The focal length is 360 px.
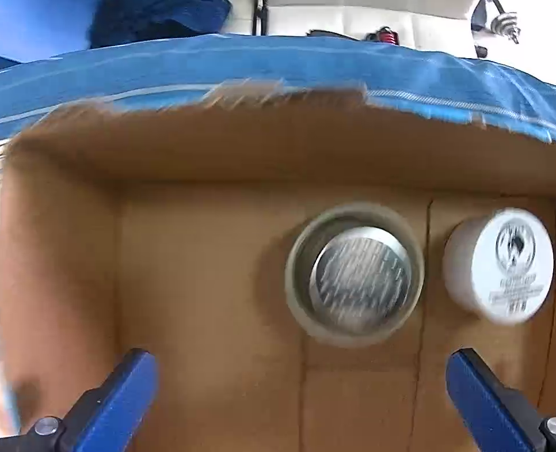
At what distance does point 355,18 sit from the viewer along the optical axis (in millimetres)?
702

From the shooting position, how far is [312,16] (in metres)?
0.702

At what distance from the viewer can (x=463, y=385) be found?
95 millimetres

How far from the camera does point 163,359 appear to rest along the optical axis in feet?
0.588

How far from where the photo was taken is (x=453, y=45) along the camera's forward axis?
27.58 inches

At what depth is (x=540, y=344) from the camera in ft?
0.528

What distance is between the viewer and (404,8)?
710mm

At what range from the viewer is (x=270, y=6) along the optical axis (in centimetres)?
71.4

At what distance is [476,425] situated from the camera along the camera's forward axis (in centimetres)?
8.1
